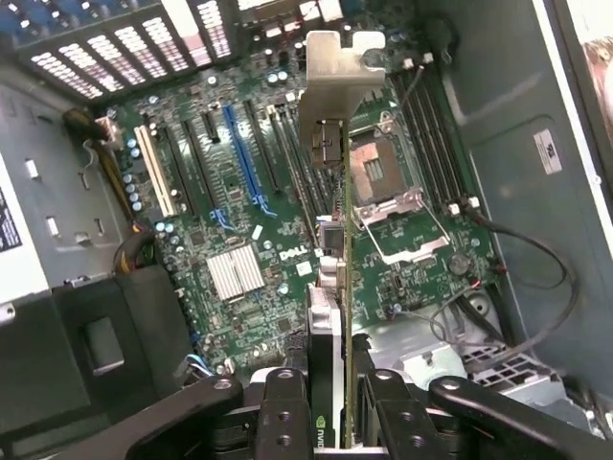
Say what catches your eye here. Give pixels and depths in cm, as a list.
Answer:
- green motherboard (192,240): 35.7 cm
- gpu (330,316): 13.5 cm

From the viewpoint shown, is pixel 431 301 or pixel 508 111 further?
pixel 431 301

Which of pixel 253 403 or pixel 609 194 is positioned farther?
pixel 609 194

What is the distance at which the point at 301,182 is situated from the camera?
36.0cm

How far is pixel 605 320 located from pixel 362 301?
18.8 cm

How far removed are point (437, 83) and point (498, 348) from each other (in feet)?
0.87

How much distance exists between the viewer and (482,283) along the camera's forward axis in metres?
0.37

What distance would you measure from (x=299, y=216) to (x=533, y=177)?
0.20 meters

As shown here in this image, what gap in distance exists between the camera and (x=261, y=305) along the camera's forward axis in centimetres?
36.2

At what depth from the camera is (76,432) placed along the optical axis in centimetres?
22.3

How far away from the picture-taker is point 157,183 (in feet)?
1.13

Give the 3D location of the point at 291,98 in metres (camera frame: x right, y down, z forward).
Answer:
(-0.013, -0.124, 0.342)

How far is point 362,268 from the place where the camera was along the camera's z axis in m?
0.37

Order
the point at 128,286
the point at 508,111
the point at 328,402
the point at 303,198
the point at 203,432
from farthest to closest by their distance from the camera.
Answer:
the point at 303,198 → the point at 508,111 → the point at 128,286 → the point at 328,402 → the point at 203,432

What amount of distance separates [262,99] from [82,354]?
0.26 metres

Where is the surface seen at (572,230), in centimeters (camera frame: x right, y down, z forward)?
(18.8, -0.3, 26.3)

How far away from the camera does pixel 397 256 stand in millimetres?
321

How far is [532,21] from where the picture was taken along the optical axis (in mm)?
236
